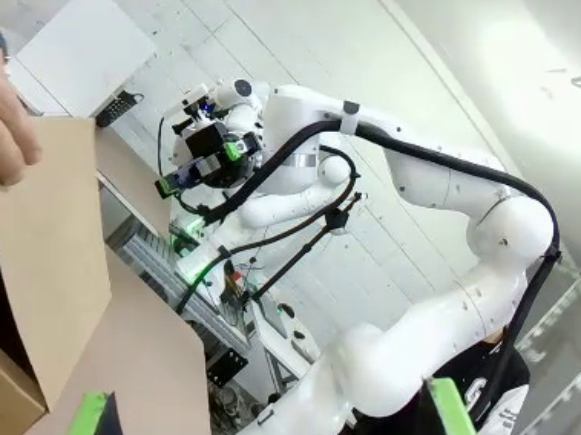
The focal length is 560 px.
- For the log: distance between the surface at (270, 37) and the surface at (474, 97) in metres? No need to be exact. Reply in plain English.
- The straight-line distance between the surface at (270, 37) and the surface at (474, 97) is 1.3m.
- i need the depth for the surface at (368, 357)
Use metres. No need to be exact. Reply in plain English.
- Along the camera's viewing axis, the surface at (368, 357) is 0.8m out.
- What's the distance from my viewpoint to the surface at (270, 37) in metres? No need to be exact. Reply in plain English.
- Relative to the camera, the surface at (270, 37) sits at a depth of 3.2m.
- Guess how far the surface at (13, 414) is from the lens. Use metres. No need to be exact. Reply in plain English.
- By my estimate, the surface at (13, 414) is 0.3m from the camera.
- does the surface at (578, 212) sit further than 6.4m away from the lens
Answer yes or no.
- No
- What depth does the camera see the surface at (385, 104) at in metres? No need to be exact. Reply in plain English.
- From where the picture was taken, the surface at (385, 104) is about 3.4m away.
